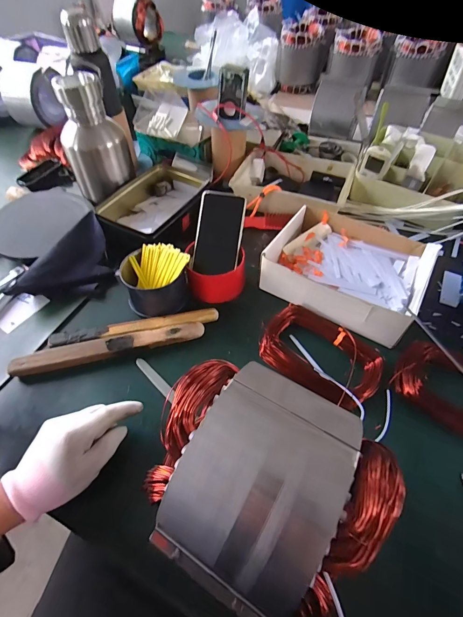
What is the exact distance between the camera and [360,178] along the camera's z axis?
0.671 meters

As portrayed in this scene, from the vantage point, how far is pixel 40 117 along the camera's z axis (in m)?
0.908

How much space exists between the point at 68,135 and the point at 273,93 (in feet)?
2.830

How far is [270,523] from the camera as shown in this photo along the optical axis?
0.185 meters

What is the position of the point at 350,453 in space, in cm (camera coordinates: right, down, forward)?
(7.9, 9.6, 20.6)

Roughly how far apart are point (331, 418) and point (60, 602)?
491mm

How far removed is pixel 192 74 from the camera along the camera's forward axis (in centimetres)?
85.1

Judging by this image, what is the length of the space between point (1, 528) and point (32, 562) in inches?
35.77

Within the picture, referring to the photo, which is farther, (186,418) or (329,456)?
(186,418)

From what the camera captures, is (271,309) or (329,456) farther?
(271,309)

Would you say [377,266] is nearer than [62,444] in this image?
No

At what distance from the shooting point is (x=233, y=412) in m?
0.220

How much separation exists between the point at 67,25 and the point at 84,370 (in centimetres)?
64.0

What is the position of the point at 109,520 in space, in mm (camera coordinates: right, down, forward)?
(-145, 253, 369)

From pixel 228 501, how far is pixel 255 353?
0.297 m

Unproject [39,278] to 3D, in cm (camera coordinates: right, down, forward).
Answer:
(-31.8, -5.0, 51.4)

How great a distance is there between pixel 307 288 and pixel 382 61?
1037mm

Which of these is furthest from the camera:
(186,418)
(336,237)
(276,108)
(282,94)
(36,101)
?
(282,94)

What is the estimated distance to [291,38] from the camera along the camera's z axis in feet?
3.414

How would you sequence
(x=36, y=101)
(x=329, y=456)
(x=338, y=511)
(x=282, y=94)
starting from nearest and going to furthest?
(x=338, y=511), (x=329, y=456), (x=36, y=101), (x=282, y=94)

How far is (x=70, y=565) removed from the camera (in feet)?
1.533

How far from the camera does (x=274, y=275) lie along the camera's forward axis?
50.8 centimetres

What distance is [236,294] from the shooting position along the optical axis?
1.755 ft
